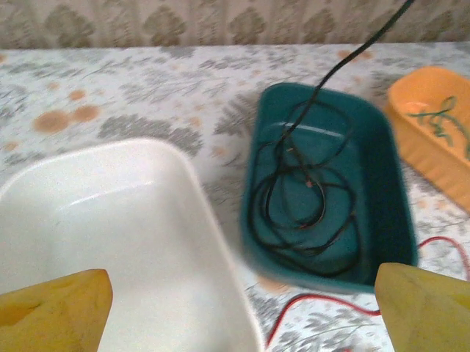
Prompt: Suppose the lens faces north horizontally: is the orange plastic tray near (439, 157) more to the east or west of the image centre? Format: JSON
Response: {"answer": "east"}

Prompt: After a left-right mirror of this image, would the part of the orange plastic tray near (439, 157) sit in the right or left half? Format: JSON
Response: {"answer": "left"}

